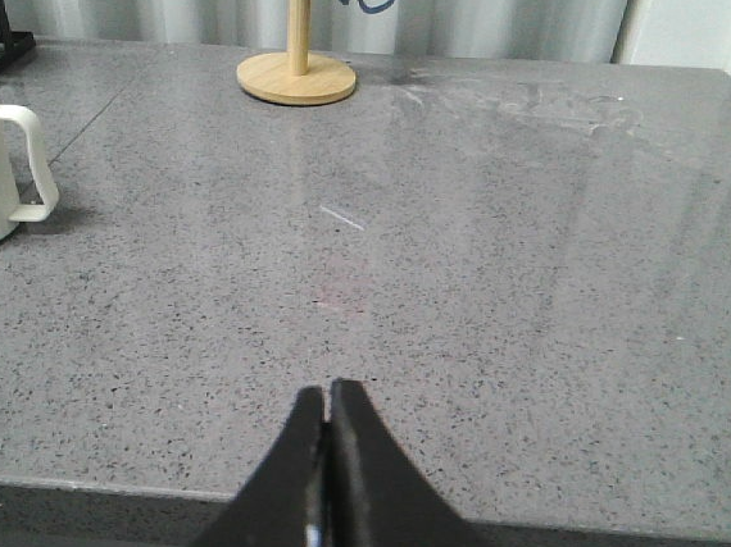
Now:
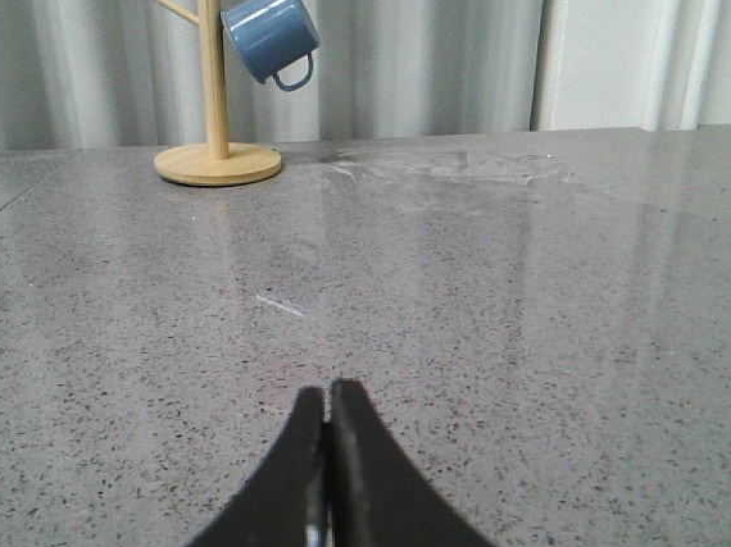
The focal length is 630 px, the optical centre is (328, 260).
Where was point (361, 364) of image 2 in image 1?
[409, 316]
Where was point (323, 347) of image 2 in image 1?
[380, 296]
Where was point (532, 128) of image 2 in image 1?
[614, 57]
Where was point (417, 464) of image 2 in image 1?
[445, 412]
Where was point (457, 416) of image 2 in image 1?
[483, 375]
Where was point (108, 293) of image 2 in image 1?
[201, 219]
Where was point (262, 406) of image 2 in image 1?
[327, 345]
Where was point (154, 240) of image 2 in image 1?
[237, 164]
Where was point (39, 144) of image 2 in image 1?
[127, 33]
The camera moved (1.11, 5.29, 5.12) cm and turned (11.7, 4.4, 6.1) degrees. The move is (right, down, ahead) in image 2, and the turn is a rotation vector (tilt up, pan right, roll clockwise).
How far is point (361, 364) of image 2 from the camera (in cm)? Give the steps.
Same point in image 1: (409, 316)
Lens distortion: small
Without the rotation = (409, 316) rotated by (-11.7, -4.4, -6.1) degrees = (375, 442)
Parallax in y = 442 − 364 = 78 px
Pixels from centre = 442 − 260 = 182 px
Depth = (focal length × move down − pixels from centre × move ahead) / parallax = (630 × 5.29 − 182 × 5.12) / 78 = (3332.7 − 931.84) / 78 = 2400.86 / 78 = 30.8 cm
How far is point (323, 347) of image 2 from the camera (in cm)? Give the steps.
Same point in image 1: (380, 296)
Lens distortion: small
Without the rotation = (380, 296) rotated by (-11.7, -4.4, -6.1) degrees = (343, 425)
Parallax in y = 425 − 347 = 78 px
Pixels from centre = 425 − 260 = 165 px
Depth = (focal length × move down − pixels from centre × move ahead) / parallax = (630 × 5.29 − 165 × 5.12) / 78 = (3332.7 − 844.8) / 78 = 2487.9 / 78 = 31.9 cm
